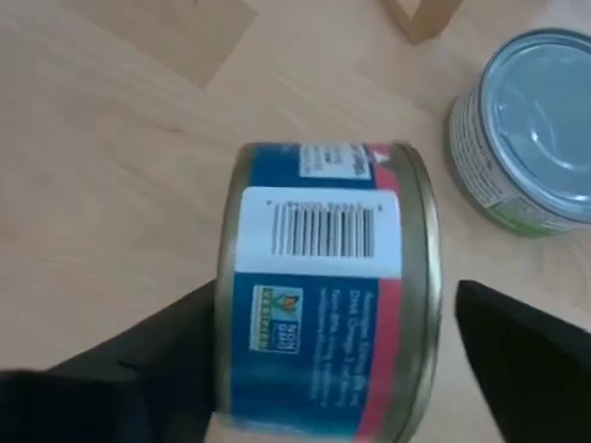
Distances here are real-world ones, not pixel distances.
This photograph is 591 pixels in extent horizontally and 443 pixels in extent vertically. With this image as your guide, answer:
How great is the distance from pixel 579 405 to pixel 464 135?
0.408 feet

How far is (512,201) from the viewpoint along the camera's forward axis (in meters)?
0.15

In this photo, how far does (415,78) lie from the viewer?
0.19 m

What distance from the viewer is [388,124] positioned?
181 mm

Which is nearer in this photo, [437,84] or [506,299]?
[506,299]

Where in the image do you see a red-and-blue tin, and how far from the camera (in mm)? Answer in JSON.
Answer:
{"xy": [331, 289], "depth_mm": 76}

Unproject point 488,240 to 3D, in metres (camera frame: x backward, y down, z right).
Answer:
(-0.173, 0.009, 0.086)

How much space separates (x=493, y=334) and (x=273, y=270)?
0.167 ft

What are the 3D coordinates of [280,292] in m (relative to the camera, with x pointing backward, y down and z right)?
(-0.076, 0.013, -0.003)

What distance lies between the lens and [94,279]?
0.499 feet

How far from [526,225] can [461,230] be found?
26mm

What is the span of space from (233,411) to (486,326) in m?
0.06

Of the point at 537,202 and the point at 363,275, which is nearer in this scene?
the point at 363,275

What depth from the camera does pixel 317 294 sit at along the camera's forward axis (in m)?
0.08

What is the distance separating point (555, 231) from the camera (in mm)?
164

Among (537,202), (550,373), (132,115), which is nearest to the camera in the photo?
(550,373)

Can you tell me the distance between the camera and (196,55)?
179 millimetres

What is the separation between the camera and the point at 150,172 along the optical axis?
0.16 metres
